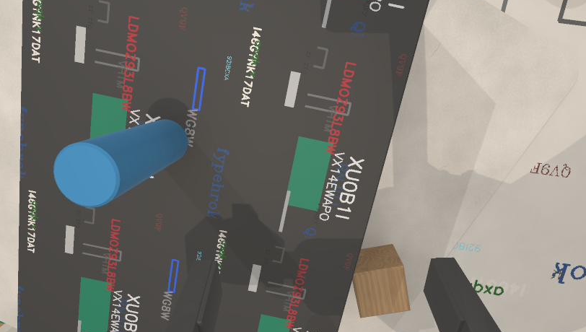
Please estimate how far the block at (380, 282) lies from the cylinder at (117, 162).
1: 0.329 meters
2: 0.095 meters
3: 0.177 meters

3

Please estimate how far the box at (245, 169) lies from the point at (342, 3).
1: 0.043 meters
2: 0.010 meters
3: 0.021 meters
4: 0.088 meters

4

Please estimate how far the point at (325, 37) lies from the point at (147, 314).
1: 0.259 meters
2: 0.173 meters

2

